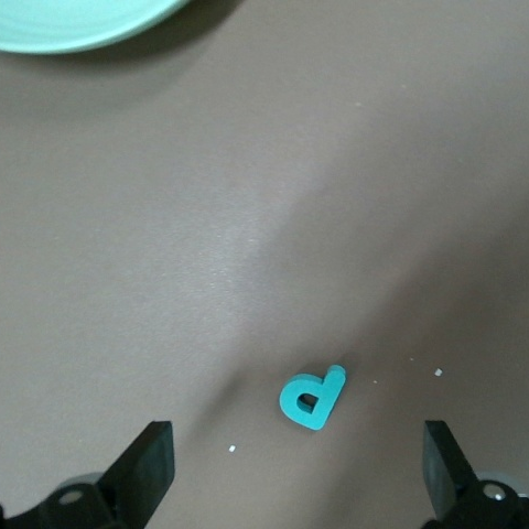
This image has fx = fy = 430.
(1) How far do the fingertips need to slide left or right to match up with the blue plate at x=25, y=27 (inches)? Answer in JSON. Count right as positive.
Solution: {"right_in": -4.8}
(2) How much further along its pointing direction must the tool tip go to reach the level of the blue plate (inches)? Answer in JSON.
Solution: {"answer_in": 1.5}
(3) Quick one: in the hand's frame, is the blue plate up or down from the tool line, and how far (inches)? Answer in JSON. Positive means up.
Solution: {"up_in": 6.5}
